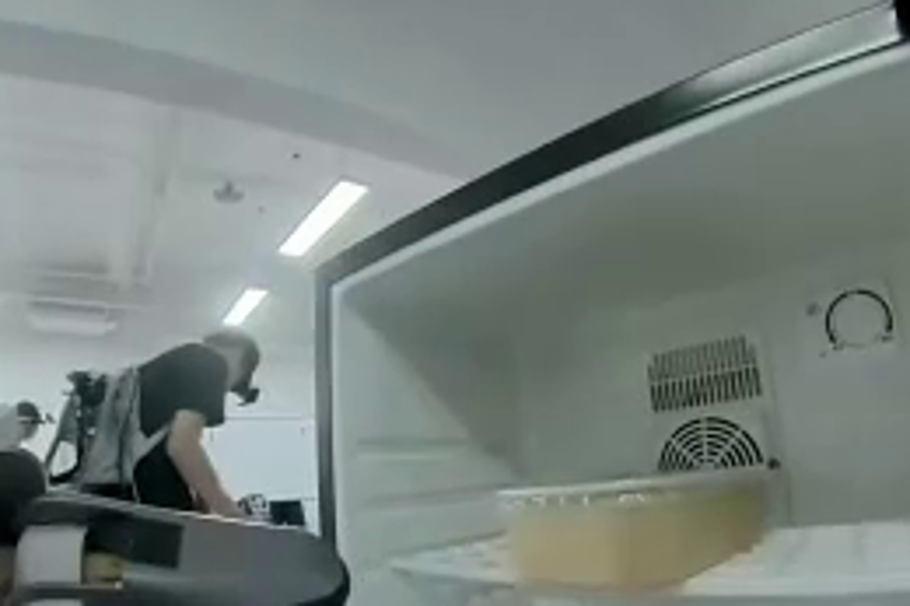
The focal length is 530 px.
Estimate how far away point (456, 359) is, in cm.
43.7
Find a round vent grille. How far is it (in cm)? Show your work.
Pixel: (705, 443)
Endpoints: (666, 444), (757, 444)
Span in the image = 757 − 666 = 91 px
Real span ≈ 6.8 cm
Distance from the camera = focal length × real span / span in the image = 530 × 6.8 / 91 = 39.6 cm
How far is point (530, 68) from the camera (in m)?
1.91
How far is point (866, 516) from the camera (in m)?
0.30
